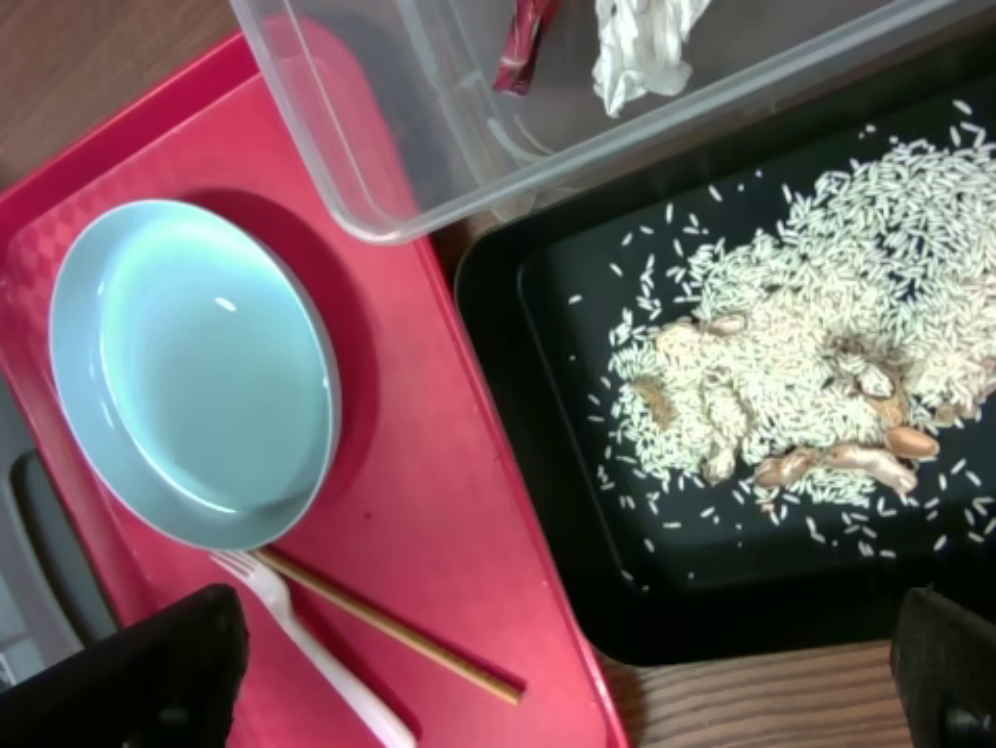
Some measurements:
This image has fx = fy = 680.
**Question:** Alignment to the white napkin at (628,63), two components please: lateral and vertical. Answer in m.
**Answer:** 0.019 to the right, 0.071 up

**Question:** Find the left/right offset of the wooden chopstick relative to the tips of the gripper. Answer in m.
**Answer:** 0.166 to the left

**Question:** By how much, and which way, is the red tray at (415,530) off to the side of the gripper? Answer in m.
**Answer:** 0.079 to the left

